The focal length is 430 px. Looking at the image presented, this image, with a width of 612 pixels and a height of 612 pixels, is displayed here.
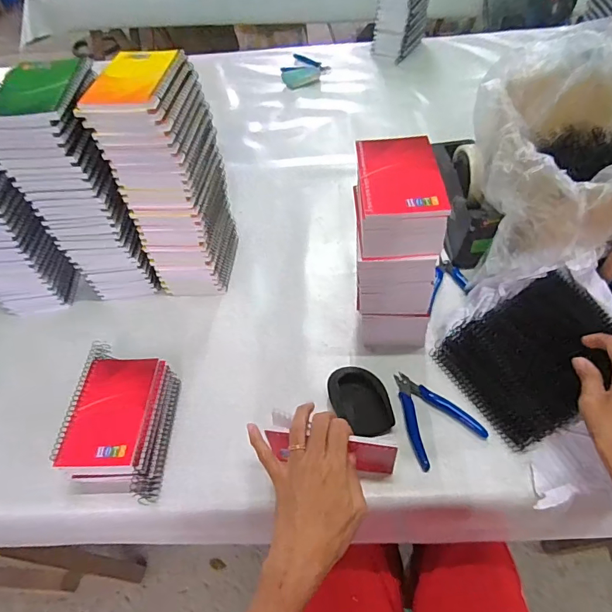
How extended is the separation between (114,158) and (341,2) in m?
1.932

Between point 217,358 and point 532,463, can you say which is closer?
point 532,463

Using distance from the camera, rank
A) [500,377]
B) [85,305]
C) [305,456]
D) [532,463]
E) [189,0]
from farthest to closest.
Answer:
[189,0]
[85,305]
[500,377]
[532,463]
[305,456]

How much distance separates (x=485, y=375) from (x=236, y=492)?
32.0 centimetres

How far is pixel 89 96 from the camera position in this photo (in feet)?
1.585

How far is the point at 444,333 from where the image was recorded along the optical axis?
21.43 inches

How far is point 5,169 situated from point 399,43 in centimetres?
87.7

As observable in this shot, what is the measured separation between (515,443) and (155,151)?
507 millimetres

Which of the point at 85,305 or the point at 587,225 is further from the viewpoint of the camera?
the point at 85,305

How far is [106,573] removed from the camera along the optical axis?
999 mm

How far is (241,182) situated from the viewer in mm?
840

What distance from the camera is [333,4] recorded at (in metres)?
2.021

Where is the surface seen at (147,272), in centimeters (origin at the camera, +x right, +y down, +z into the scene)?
(-22.5, -4.5, 63.2)

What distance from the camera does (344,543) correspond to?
0.355 meters

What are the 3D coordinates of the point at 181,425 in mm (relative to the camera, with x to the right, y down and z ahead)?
(-151, 146, 522)

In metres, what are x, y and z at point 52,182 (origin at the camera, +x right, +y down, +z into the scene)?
(-0.288, -0.138, 0.517)

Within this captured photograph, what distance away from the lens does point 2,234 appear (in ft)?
1.842

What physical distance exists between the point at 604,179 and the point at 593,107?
8.30 inches

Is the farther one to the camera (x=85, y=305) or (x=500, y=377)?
(x=85, y=305)

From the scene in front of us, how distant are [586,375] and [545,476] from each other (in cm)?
11.5

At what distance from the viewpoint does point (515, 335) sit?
52.4cm

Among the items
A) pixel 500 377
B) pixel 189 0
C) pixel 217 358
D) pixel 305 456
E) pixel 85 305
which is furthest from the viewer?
pixel 189 0

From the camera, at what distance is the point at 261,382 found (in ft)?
1.826
